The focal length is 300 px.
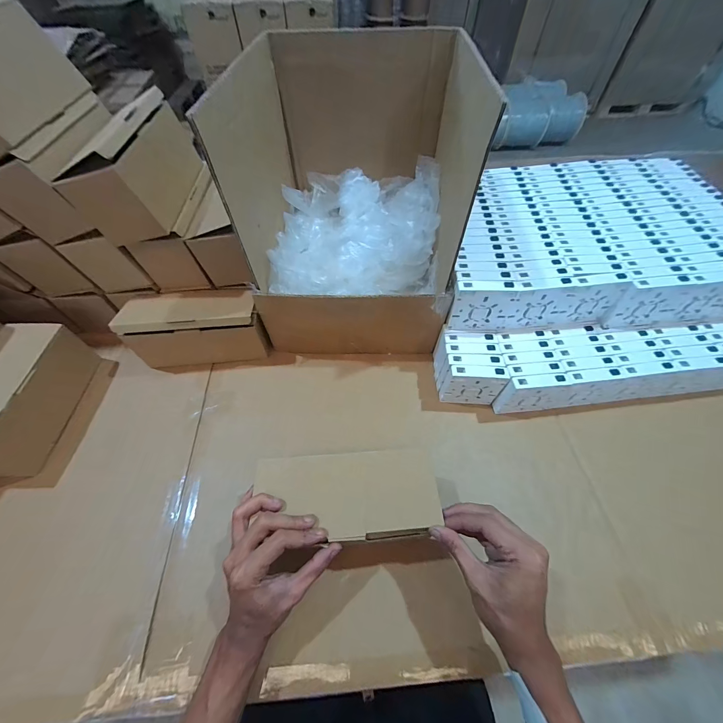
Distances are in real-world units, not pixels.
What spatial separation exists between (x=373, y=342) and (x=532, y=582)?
408 mm

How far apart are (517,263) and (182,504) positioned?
614 millimetres

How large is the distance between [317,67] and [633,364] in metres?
0.68

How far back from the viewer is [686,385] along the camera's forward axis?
0.51 m

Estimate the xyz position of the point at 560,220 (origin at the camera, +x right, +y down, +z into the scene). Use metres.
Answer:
(0.352, -0.248, 0.537)

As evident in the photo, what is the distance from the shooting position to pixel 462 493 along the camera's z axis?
0.44 m

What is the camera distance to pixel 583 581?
389 millimetres

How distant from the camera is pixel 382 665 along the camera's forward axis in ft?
1.13

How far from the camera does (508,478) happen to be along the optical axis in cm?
46.2

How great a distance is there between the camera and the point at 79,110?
1.485 feet

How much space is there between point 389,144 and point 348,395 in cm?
47.6

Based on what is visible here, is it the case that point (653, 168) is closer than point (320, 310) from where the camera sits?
No

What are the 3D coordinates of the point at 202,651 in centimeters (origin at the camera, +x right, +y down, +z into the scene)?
(-18.3, 33.3, 35.1)

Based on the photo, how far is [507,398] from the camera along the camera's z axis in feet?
1.55

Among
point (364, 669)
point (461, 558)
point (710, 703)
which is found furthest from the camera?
point (710, 703)

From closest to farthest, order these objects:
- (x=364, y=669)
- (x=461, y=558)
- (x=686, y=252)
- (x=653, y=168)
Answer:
(x=461, y=558) → (x=364, y=669) → (x=686, y=252) → (x=653, y=168)

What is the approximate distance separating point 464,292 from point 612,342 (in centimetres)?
27.4

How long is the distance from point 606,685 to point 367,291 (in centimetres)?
128.9

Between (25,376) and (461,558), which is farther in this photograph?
(25,376)

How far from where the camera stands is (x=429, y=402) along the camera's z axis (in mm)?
524

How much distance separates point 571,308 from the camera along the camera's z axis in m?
0.49

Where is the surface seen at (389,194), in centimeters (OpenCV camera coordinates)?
(5.7, -33.9, 61.9)

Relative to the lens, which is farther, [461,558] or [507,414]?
[507,414]
